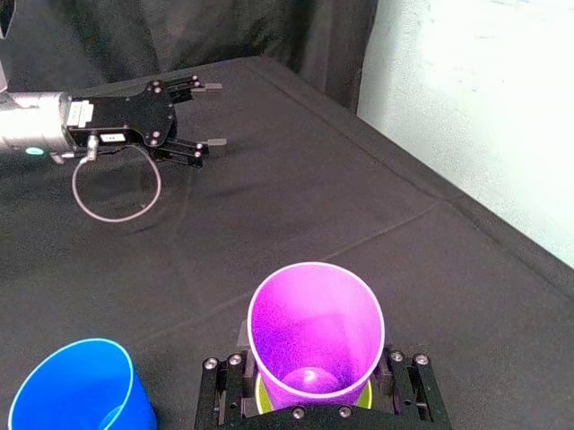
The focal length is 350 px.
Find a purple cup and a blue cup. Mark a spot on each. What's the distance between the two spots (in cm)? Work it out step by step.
Purple cup: at (316, 324), depth ≈ 18.8 cm
Blue cup: at (86, 387), depth ≈ 23.7 cm
Offset across the image ≈ 16.2 cm
Depth offset = 23.7 − 18.8 = 4.9 cm
Straight-line distance = √(offset across the image² + depth offset²) = √(16.2² + 4.9²) = 16.9 cm
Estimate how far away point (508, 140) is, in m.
0.646
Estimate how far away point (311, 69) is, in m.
0.847
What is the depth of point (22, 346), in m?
0.303
